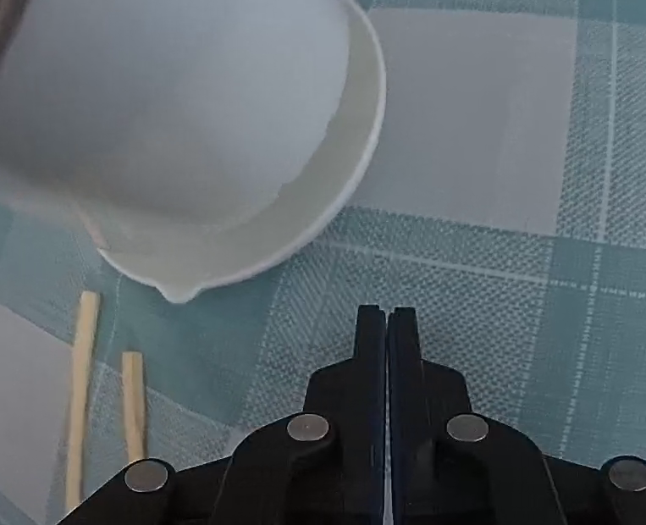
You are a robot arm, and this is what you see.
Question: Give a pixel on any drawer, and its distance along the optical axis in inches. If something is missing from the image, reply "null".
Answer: null

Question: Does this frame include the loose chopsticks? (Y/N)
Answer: Y

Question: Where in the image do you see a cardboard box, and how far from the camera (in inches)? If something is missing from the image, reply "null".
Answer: null

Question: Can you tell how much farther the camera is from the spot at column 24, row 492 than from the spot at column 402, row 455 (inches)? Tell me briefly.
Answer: By about 3.2 inches.

